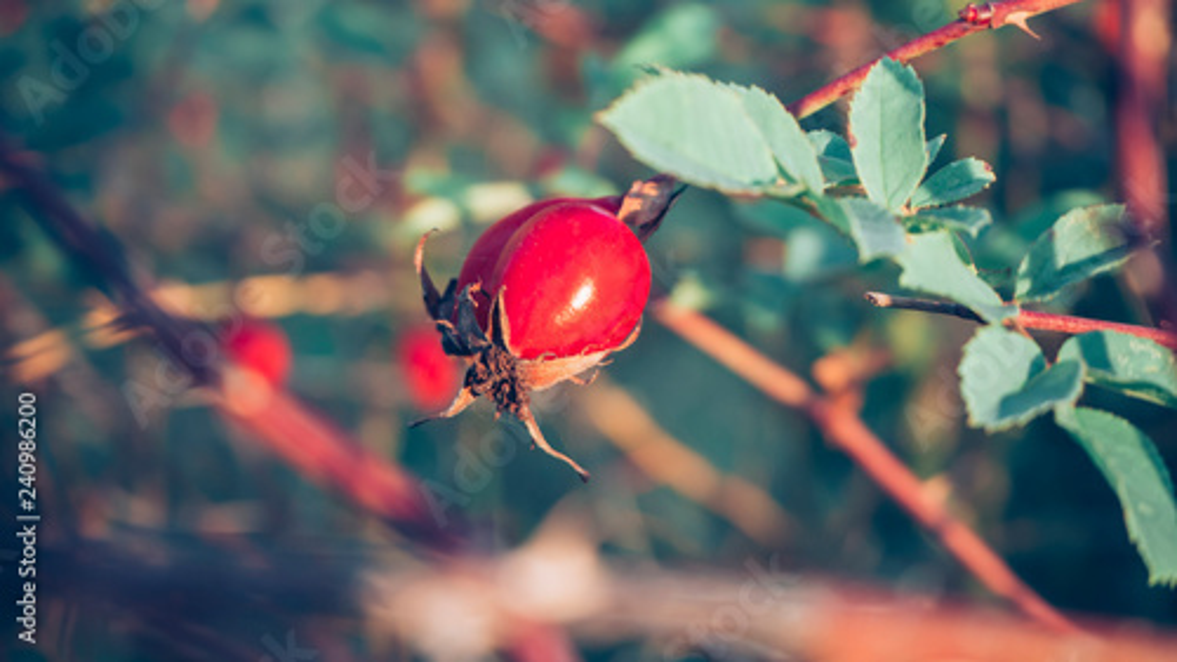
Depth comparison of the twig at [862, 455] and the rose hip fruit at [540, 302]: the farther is the twig.
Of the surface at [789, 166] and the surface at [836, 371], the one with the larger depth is the surface at [836, 371].
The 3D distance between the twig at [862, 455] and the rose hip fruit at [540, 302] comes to 0.056 m.
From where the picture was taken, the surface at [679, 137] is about 0.054 m away.
